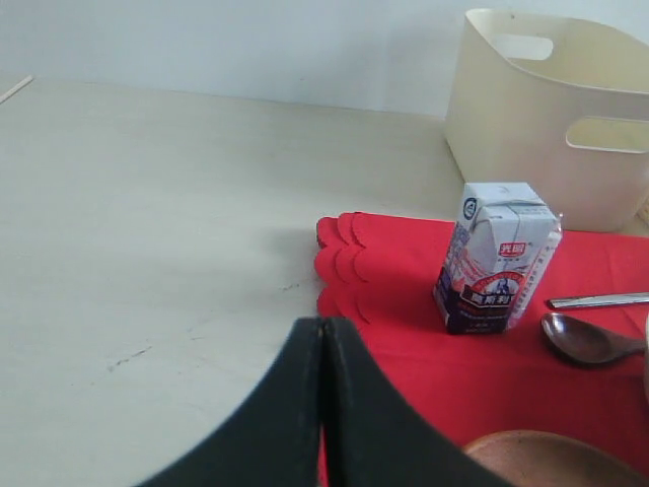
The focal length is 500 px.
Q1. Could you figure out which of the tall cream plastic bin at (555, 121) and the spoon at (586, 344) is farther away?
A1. tall cream plastic bin

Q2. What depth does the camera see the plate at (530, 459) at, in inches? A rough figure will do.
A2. 11

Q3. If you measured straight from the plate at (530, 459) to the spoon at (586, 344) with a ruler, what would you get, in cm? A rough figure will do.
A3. 11

